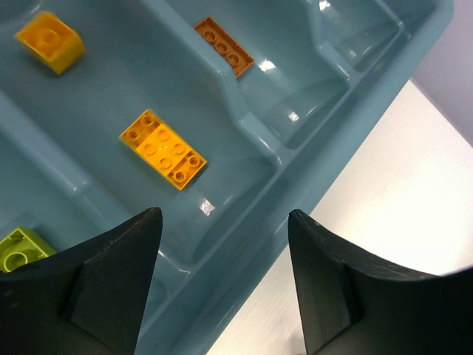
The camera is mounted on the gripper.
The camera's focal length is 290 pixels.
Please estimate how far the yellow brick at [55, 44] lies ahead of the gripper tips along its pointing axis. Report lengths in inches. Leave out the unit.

5.4

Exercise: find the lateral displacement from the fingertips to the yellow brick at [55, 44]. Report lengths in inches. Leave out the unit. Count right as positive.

-5.2

